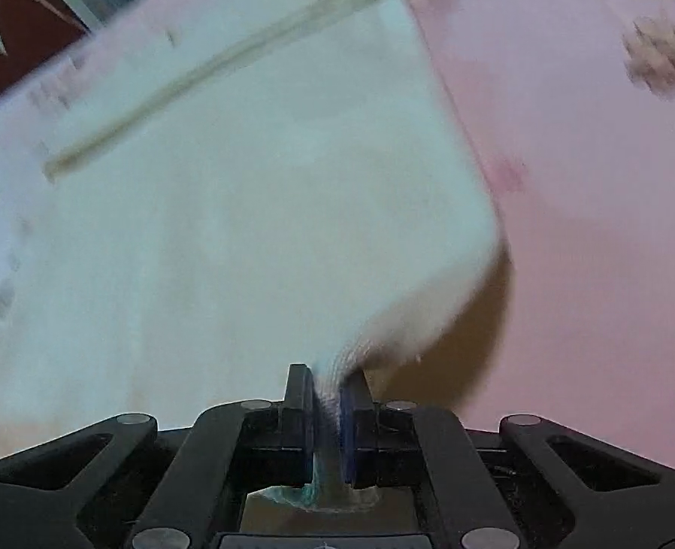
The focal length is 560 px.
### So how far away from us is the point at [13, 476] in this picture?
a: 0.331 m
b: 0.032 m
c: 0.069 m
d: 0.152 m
c: 0.069 m

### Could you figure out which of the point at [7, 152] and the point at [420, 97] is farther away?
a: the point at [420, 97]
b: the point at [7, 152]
b: the point at [7, 152]

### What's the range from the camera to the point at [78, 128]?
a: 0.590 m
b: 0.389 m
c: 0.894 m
a: 0.590 m

